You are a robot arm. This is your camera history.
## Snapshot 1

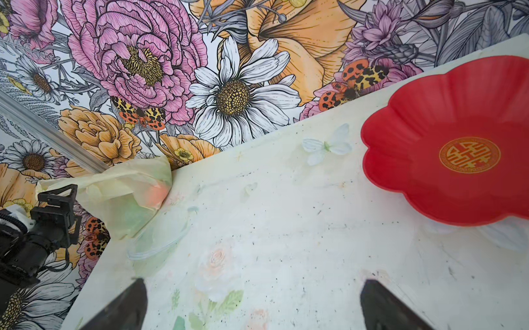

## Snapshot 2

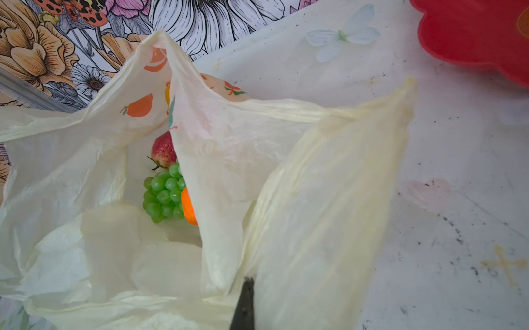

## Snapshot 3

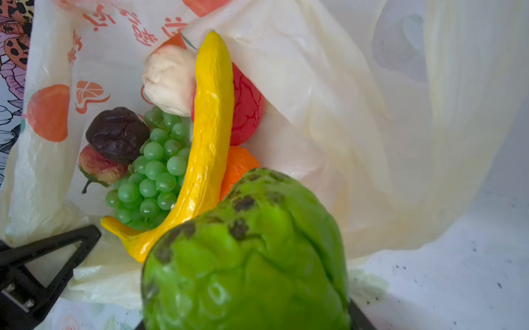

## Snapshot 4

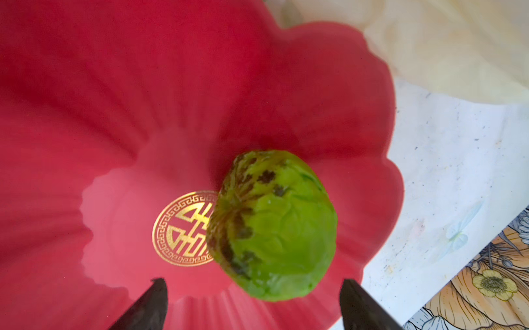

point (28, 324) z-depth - 0.103 m
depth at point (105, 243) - 0.124 m
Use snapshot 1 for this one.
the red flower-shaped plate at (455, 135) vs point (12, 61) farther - point (12, 61)
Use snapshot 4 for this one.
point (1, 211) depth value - 0.081 m
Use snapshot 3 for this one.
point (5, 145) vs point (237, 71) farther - point (5, 145)
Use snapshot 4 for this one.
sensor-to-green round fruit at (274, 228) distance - 0.092 m
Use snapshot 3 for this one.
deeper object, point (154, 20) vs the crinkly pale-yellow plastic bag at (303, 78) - point (154, 20)
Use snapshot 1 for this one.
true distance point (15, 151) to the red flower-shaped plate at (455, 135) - 1.090 m
